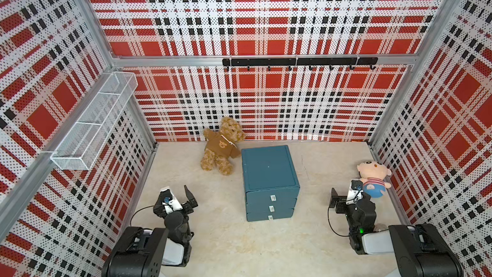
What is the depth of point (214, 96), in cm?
107.4
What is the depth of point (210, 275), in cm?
82.1
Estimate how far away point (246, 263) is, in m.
0.851
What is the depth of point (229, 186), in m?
1.070
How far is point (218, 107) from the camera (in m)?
1.129
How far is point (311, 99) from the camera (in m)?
1.102
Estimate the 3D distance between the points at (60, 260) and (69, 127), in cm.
38.8
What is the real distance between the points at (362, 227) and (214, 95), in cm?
80.4
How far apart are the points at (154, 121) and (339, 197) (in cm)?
94.4
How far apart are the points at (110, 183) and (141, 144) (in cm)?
32.0
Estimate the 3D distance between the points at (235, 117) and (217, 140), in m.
0.162
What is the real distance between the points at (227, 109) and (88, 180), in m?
0.642
